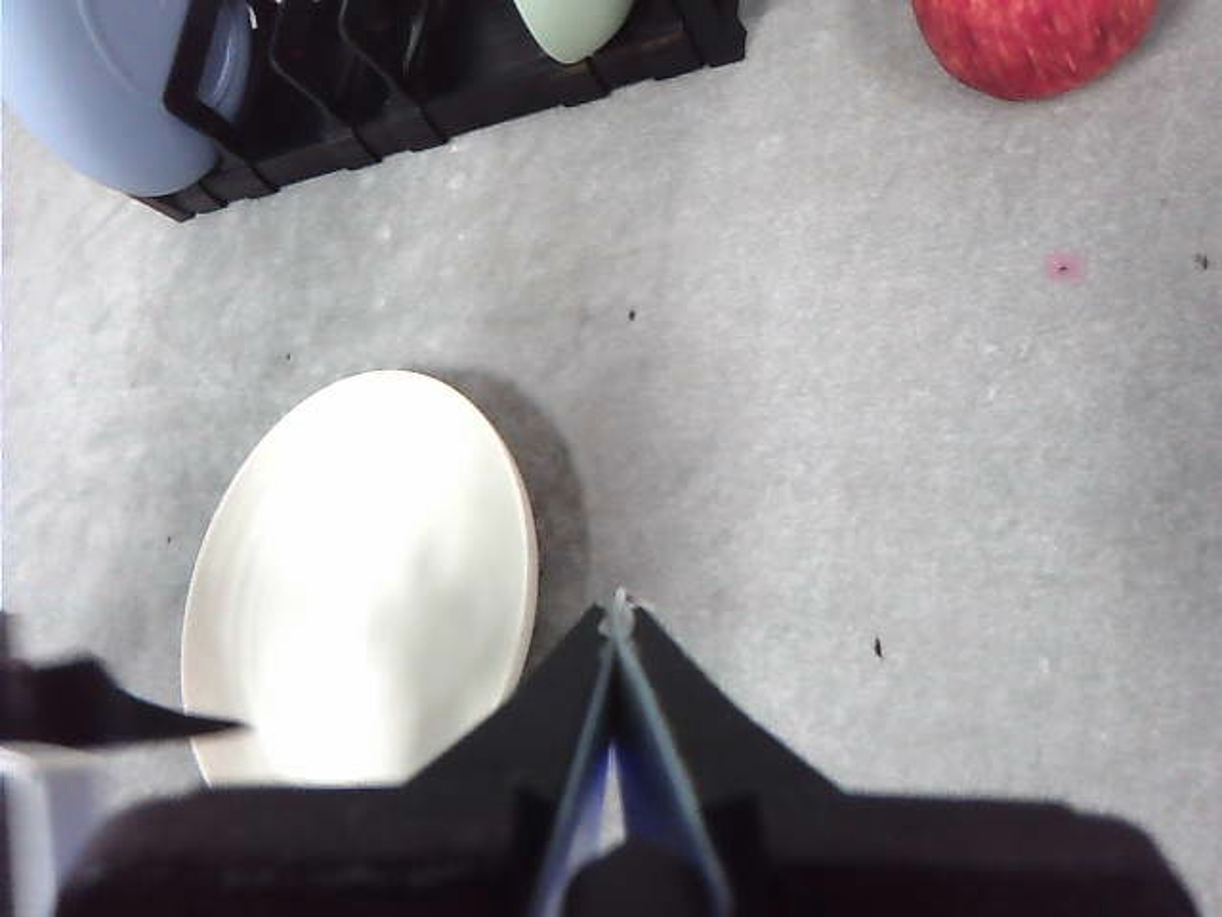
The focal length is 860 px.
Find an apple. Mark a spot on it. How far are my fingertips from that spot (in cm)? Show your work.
Where the fingertips would meet: at (633, 662), depth ~ 12.3 cm
Apple: at (1033, 39), depth ~ 25.4 cm
Ahead = object depth - fingertip depth = 25.4 - 12.3 = 13.1 cm
Right of the fingertips ~ 11.9 cm
Down from the fingertips ~ -15.2 cm
Total distance = sqrt(ahead**2 + right**2 + down**2) = sqrt(13.1**2 + 11.9**2 + (-15.2)**2) = 23.3 cm
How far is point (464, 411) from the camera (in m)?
0.36
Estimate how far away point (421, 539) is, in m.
0.38
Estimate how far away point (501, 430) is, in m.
0.38
